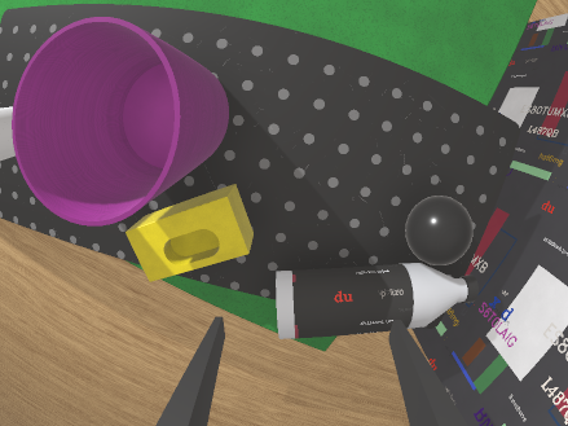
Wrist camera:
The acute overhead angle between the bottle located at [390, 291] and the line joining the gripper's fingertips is 4 degrees.
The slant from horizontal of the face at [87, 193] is 90 degrees.
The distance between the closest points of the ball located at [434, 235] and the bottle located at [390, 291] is 0.5 cm.
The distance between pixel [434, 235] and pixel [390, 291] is 6.5 cm.
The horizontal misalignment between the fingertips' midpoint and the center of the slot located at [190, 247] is 9.3 cm.
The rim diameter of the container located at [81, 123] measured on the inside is 10.6 cm.
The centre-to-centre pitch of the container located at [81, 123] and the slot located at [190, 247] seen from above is 11.5 cm.
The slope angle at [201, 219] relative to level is 0 degrees.
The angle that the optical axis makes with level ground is 73 degrees.
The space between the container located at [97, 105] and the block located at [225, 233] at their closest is 2.7 cm.
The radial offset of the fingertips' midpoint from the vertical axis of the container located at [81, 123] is 15.2 cm.
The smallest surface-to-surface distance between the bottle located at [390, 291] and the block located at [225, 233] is 3.6 cm.
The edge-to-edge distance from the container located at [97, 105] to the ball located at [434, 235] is 18.3 cm.
